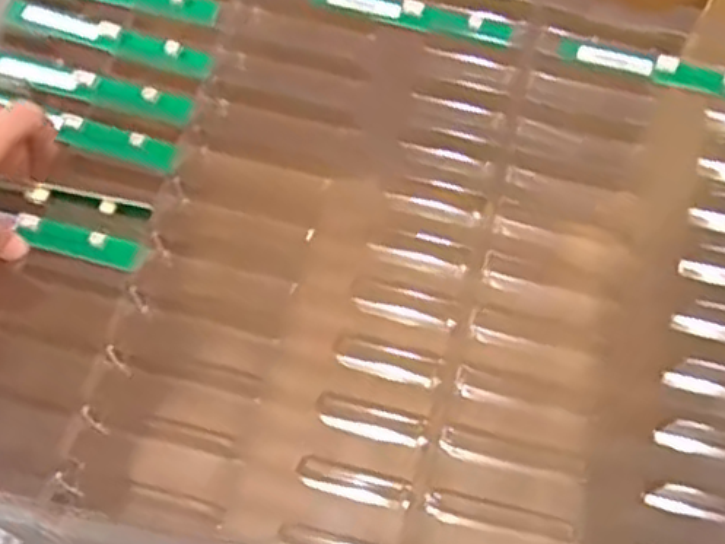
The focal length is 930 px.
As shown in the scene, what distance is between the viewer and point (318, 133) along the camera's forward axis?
61.9 centimetres

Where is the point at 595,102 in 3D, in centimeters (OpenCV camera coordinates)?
(15.4, -10.9, 62.2)

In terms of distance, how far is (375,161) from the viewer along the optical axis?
615mm

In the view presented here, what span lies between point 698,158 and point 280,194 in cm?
26.7

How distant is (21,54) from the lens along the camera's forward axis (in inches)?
24.91

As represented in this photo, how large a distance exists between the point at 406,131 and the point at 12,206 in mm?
249

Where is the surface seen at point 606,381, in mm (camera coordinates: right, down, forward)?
(145, 66, 545)

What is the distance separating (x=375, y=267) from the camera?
589 millimetres

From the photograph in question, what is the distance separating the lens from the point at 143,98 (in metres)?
0.61

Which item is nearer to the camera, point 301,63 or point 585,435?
point 585,435

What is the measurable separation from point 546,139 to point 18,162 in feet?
1.07

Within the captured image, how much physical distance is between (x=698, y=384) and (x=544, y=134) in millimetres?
188

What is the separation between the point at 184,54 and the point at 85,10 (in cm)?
7.4

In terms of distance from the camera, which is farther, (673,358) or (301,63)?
(301,63)

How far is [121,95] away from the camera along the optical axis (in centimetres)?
61.8

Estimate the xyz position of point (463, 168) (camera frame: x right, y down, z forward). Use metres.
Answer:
(0.065, -0.065, 0.607)

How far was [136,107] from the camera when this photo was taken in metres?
0.61

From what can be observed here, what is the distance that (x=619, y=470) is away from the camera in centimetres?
52.1

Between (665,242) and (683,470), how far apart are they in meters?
0.14

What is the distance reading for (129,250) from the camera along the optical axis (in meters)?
0.58
